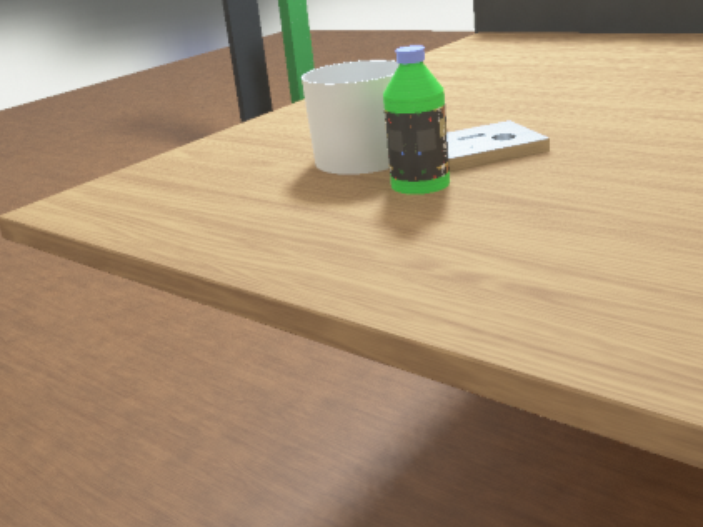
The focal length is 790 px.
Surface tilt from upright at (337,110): 2°
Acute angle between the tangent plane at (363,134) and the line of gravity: 2°
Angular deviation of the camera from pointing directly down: 65°
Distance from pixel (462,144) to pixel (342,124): 5.9 inches
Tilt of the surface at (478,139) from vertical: 89°
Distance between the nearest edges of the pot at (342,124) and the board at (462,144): 0.3 inches
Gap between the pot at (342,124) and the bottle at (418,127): 1.4 inches
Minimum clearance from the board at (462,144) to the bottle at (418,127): 0.5 inches
